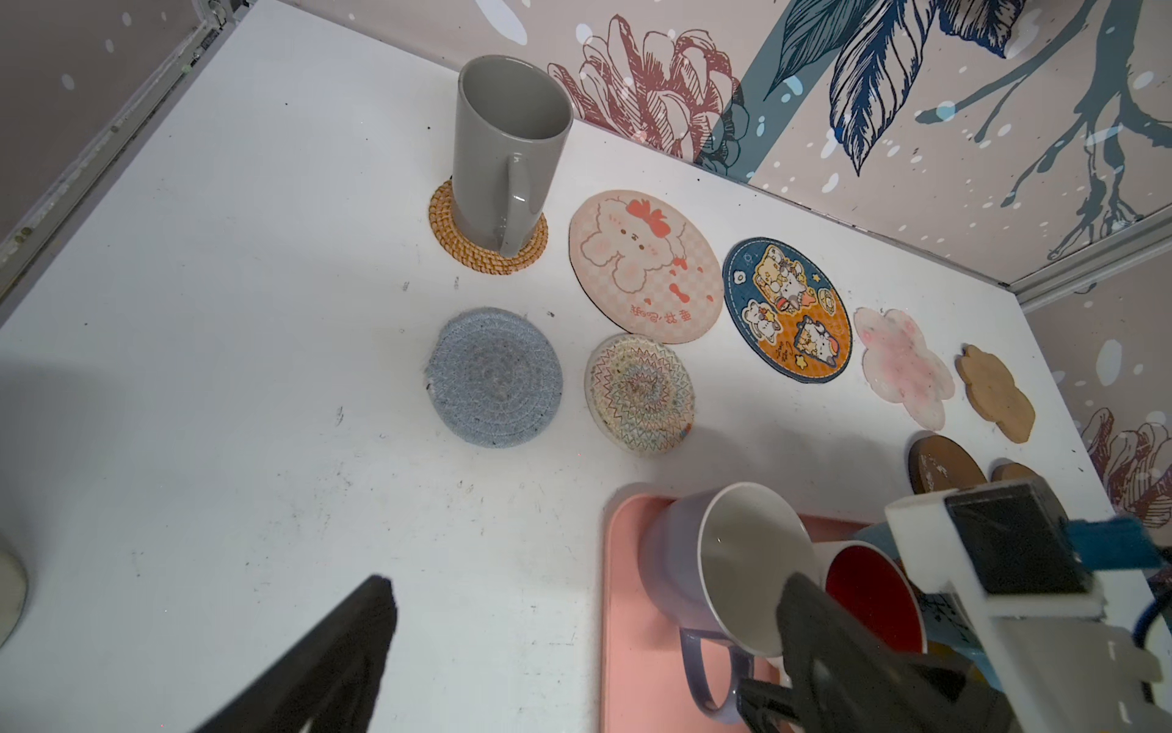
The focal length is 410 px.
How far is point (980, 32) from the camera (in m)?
0.435
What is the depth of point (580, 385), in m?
0.352
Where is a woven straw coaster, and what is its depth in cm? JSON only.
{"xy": [486, 261], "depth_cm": 36.2}
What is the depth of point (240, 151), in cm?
33.1
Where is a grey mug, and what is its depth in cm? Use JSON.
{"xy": [514, 113], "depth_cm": 32.3}
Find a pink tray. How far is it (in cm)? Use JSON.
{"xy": [649, 703], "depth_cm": 27.1}
